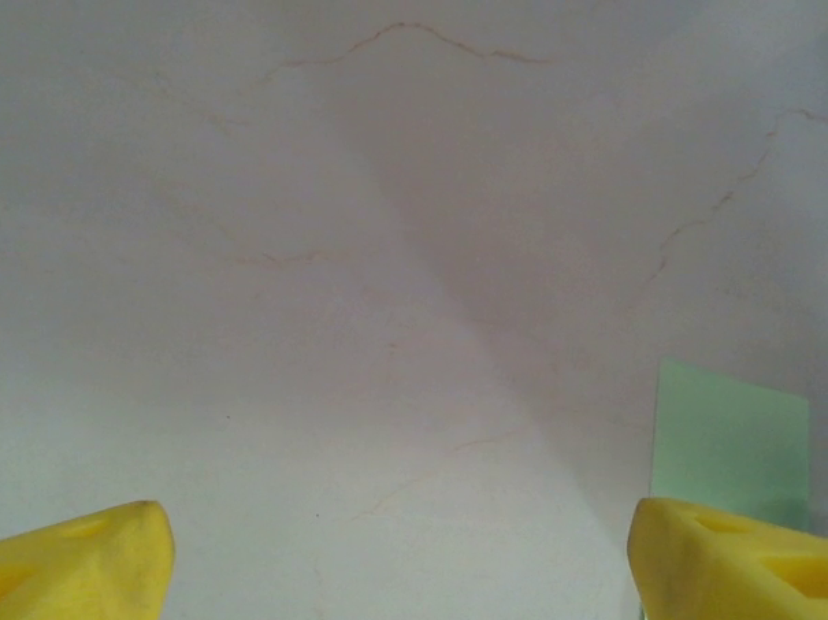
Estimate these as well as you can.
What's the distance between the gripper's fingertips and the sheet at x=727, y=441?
22.4 cm
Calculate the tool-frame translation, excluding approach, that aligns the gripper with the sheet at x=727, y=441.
15.7 cm right and 8.6 cm down
